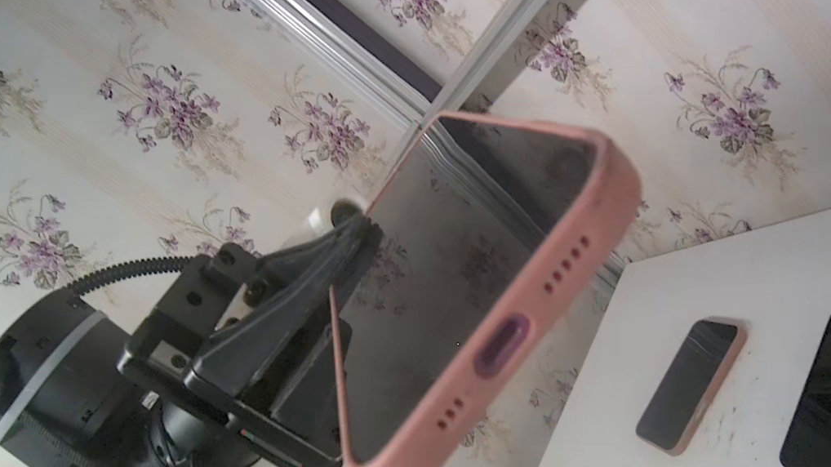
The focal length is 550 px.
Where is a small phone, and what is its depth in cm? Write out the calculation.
Position in the image: (679, 404)
Endpoints: (655, 446), (724, 321)
Size in pixels = √((724 − 655)² + (446 − 321)²) = 143 px
Physical size ≈ 14.9 cm
Depth = focal length × physical size / size in pixels = 550 × 14.9 / 143 = 57.3 cm
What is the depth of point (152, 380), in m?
0.224
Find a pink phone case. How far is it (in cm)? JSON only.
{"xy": [543, 291], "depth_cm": 9.0}
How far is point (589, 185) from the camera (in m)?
0.089
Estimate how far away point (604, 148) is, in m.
0.091
